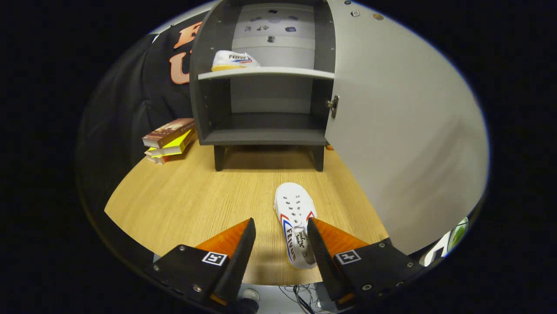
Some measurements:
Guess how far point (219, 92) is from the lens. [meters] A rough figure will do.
Looks like 0.37 meters.

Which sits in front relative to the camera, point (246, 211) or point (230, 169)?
Point (246, 211), it seems.

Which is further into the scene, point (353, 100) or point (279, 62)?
Point (279, 62), I'd say.

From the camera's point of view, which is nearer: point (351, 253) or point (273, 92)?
Pretty sure it's point (351, 253).

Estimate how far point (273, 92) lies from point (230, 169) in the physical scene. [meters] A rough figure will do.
0.39 meters

